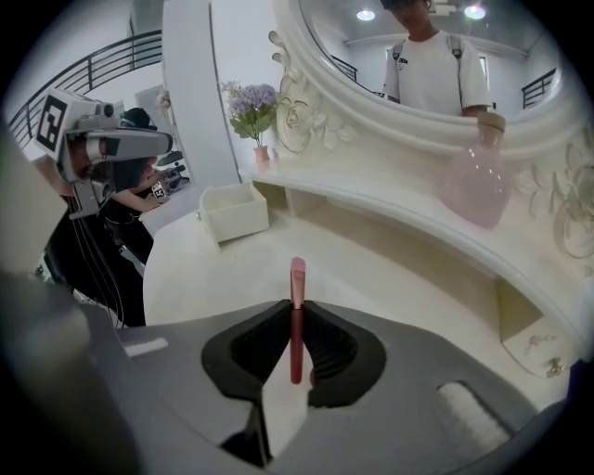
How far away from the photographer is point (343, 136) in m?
0.21

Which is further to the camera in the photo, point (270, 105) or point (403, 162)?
point (270, 105)

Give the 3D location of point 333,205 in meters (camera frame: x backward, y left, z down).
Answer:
(-0.308, -0.082, -0.066)

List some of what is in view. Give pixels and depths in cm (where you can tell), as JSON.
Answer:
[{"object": "slim tube", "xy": [295, 320]}, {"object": "round pink bottle", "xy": [475, 181]}, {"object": "raised shelf", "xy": [371, 199], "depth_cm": 13.1}, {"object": "small white drawer", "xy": [234, 220], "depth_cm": 22.6}]

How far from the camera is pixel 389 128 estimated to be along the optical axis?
0.476 feet

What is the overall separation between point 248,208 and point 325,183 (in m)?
0.13

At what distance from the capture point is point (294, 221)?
27.9 centimetres

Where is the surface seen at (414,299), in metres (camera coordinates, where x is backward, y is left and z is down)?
(-0.129, -0.139, 0.077)

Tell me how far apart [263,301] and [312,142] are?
30.3cm

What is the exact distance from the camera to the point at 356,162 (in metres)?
0.22

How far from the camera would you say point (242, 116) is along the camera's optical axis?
10.85 inches

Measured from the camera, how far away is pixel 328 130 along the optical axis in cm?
22.7

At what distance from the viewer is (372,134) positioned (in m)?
0.17

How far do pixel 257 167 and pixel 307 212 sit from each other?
0.530 ft

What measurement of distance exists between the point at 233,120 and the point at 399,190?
0.40 m

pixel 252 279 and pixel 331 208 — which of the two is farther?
pixel 331 208

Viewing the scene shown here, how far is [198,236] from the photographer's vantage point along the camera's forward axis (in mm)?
280

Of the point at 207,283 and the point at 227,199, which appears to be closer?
the point at 207,283
